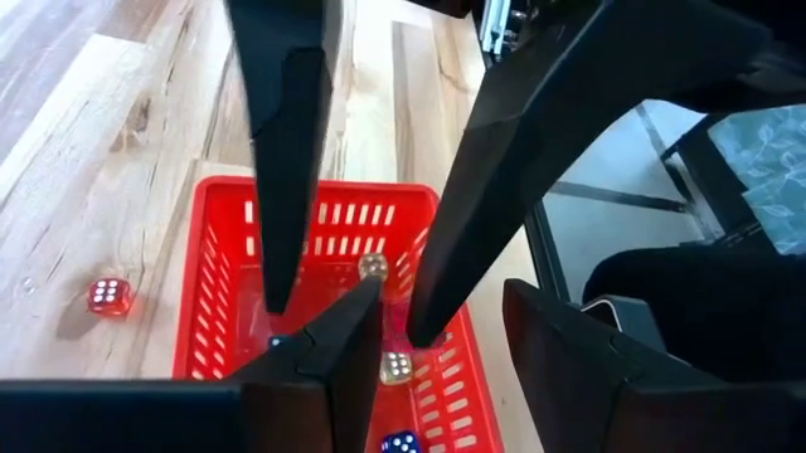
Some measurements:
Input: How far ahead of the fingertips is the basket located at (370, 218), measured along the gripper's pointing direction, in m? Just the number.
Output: 0.111
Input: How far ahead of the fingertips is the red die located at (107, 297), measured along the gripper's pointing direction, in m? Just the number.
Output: 0.065
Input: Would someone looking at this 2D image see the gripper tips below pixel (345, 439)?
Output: no
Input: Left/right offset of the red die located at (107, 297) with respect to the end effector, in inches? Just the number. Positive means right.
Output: -5.8
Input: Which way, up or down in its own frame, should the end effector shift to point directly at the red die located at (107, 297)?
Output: down
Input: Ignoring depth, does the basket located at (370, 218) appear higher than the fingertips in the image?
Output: yes
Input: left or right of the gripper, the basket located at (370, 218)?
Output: left
